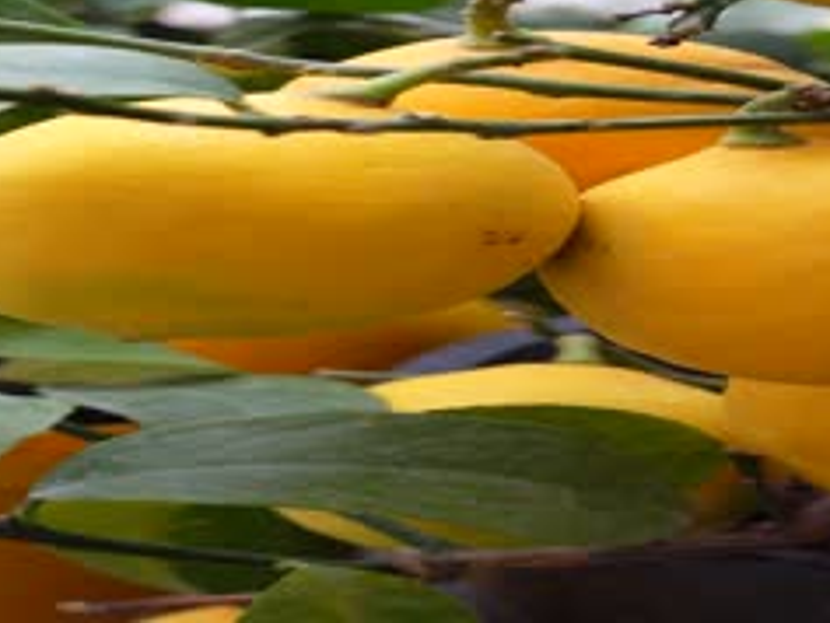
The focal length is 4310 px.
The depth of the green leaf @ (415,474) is 50 centimetres.
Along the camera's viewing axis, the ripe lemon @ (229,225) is 45 centimetres out.
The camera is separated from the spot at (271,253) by 45 centimetres.
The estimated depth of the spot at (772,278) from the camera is 45 centimetres.
